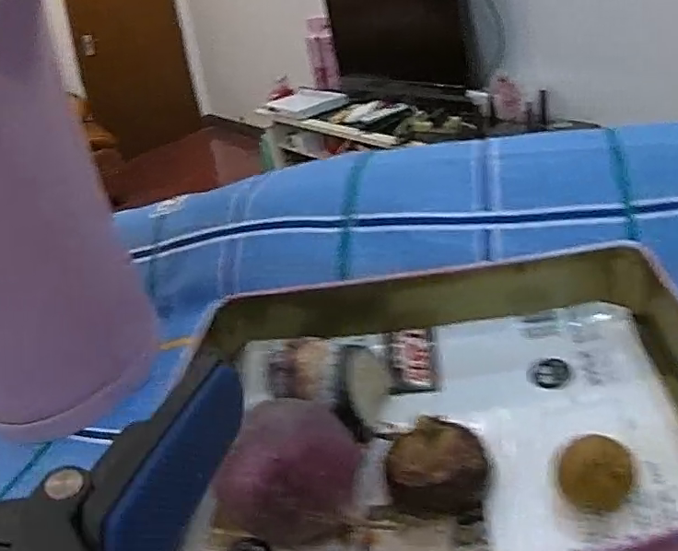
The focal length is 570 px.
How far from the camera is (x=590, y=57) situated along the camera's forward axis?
135.4 centimetres

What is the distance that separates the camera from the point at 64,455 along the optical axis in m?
0.265

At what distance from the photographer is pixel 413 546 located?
0.182m

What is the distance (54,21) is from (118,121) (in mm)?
932

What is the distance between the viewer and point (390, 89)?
1.967 meters

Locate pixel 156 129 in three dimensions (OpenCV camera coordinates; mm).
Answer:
(-1485, -1085, 4202)

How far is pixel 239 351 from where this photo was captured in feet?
0.916

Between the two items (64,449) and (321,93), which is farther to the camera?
(321,93)

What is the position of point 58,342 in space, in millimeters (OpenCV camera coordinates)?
(-149, 38, 270)

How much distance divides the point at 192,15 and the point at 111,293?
4.211 m

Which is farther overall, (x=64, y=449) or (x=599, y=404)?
(x=64, y=449)

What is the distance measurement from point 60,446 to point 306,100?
2141 millimetres

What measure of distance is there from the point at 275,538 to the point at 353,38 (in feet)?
6.836

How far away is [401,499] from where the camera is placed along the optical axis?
7.34 inches

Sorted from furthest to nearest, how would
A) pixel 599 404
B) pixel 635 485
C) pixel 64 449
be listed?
pixel 64 449 > pixel 599 404 > pixel 635 485

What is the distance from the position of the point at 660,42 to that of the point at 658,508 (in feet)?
4.524

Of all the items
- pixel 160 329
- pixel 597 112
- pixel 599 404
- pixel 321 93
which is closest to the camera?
pixel 599 404

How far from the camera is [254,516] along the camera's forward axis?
173 millimetres

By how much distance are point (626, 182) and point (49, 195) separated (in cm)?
30.7

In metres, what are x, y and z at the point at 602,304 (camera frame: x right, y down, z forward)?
(0.125, 0.016, 0.250)

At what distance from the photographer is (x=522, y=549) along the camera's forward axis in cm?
16.7

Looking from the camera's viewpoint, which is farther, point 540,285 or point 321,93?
point 321,93

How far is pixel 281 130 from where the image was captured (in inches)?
95.40
